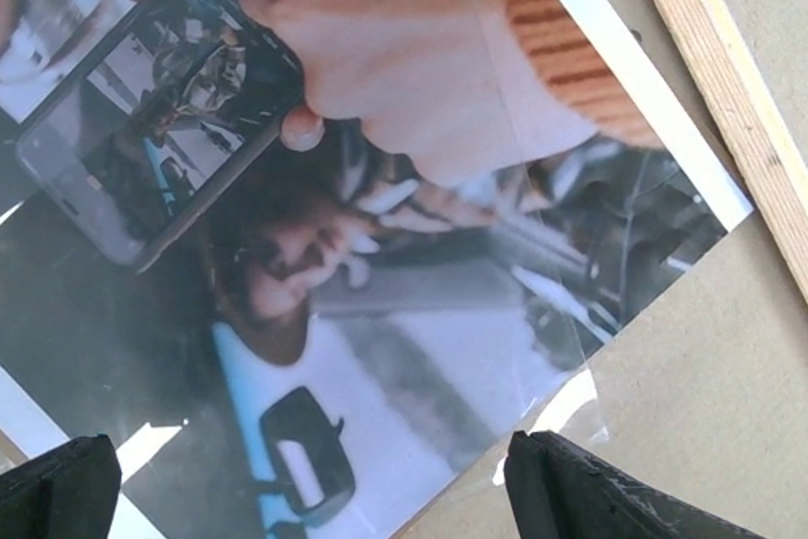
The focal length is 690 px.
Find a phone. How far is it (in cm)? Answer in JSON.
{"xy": [156, 122], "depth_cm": 26.4}
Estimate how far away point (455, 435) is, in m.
0.292
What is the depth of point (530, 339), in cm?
29.2
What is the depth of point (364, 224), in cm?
27.8
